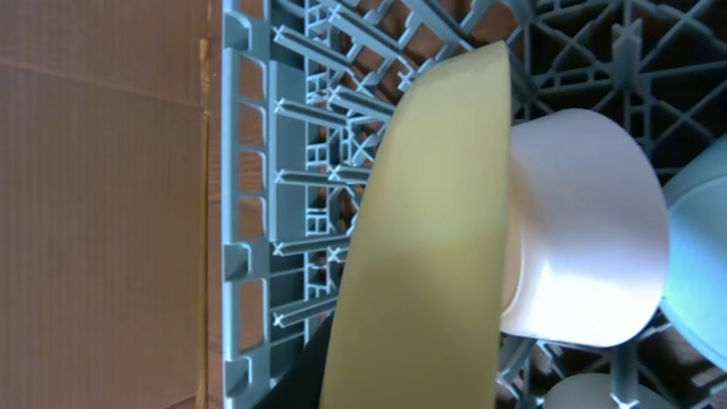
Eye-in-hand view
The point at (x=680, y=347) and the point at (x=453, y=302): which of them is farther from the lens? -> the point at (x=680, y=347)
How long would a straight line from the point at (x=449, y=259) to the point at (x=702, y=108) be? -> 8.7 inches
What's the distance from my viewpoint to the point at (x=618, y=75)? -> 7.6 inches
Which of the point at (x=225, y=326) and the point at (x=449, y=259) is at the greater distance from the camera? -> the point at (x=225, y=326)
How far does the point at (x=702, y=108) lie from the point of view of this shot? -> 7.7 inches
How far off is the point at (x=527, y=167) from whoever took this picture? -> 5.8 inches
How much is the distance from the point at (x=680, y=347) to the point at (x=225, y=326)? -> 12.0 inches
